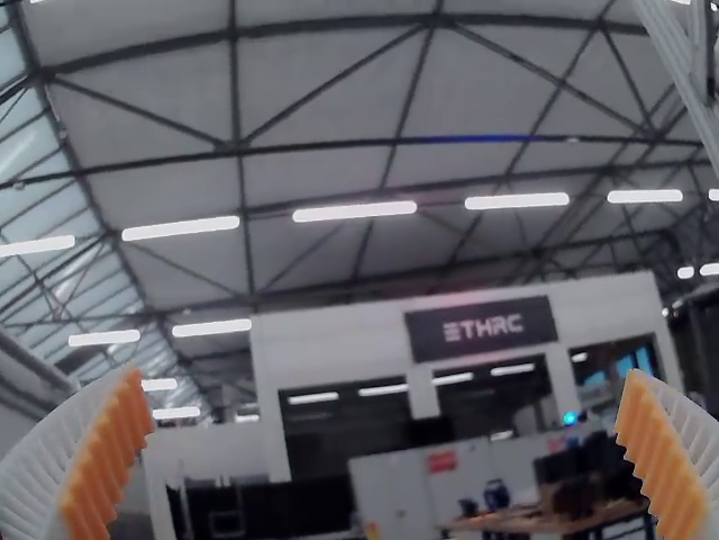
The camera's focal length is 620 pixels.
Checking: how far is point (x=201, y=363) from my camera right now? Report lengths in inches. Around 254.4 in.
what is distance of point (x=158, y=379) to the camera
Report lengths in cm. It's about 630.2 cm away.
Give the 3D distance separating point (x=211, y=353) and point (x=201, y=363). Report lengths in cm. 16.2 cm or so.
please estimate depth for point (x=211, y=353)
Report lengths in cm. About 650.6 cm.
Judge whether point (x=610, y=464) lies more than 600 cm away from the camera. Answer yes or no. No
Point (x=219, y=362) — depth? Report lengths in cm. Roughly 647.0 cm.
